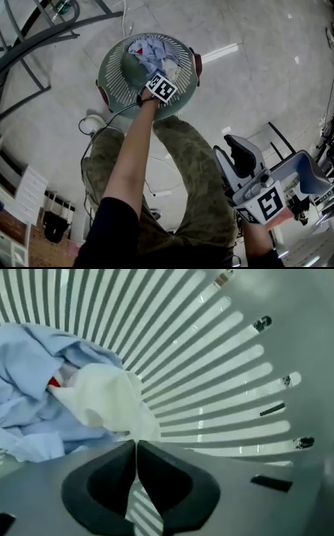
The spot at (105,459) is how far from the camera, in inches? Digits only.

2.9

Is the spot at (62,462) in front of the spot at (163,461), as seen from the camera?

yes

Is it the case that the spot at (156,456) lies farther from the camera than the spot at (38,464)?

yes

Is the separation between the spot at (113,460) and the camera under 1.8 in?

no

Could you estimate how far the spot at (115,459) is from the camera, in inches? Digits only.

3.2

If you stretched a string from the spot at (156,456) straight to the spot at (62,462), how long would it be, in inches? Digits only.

2.5

